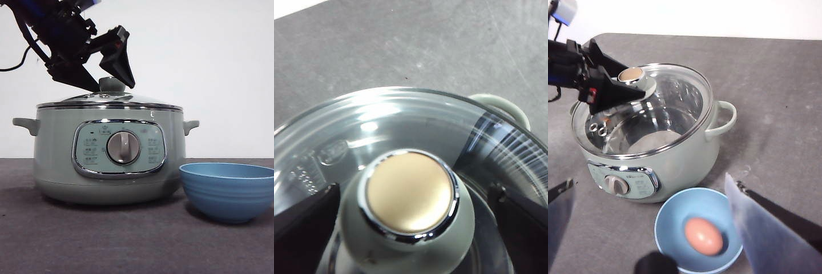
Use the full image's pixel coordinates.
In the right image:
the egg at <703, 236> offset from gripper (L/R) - right 7.0cm
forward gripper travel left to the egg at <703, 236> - 16.1cm
